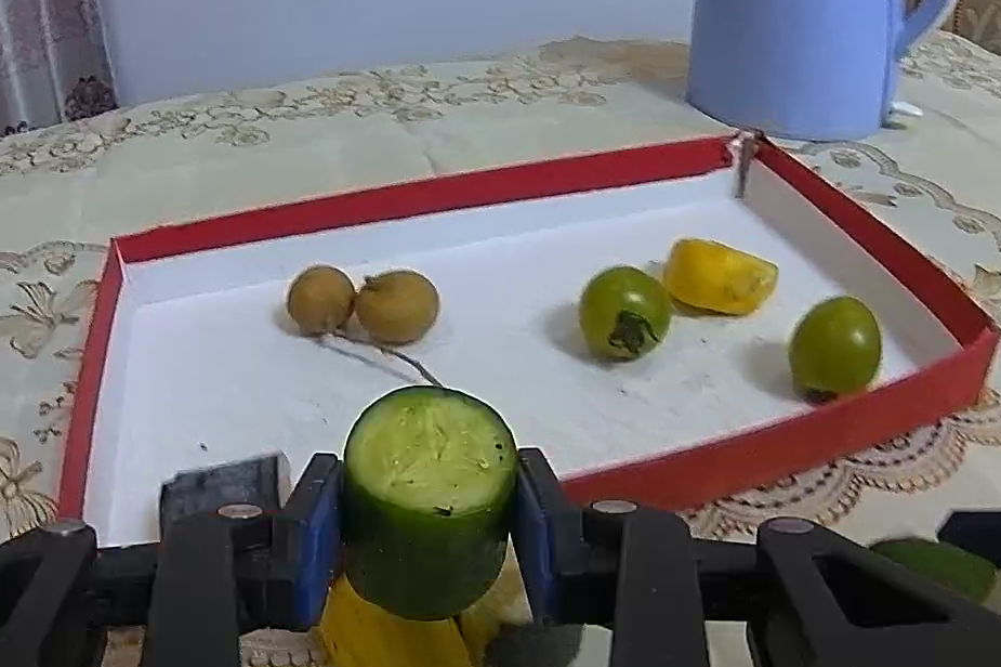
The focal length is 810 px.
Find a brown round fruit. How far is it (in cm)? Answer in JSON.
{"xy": [399, 302], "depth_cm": 29.7}
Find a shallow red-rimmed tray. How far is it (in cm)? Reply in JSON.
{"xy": [195, 370], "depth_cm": 30.4}
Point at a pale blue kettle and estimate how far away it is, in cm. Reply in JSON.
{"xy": [802, 24], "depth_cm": 46.6}
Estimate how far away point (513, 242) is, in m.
0.38
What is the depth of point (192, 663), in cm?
6.7
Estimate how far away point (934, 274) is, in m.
0.28
